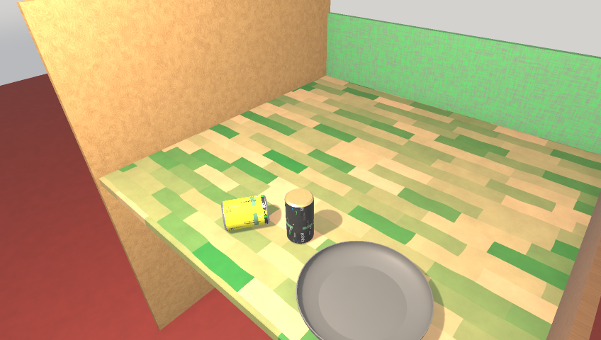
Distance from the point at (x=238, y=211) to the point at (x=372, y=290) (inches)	13.9
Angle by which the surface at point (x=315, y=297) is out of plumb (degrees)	75
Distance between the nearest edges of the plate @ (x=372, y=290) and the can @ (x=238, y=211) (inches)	6.2
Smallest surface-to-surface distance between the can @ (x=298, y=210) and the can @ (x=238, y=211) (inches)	1.8
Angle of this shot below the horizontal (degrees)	35
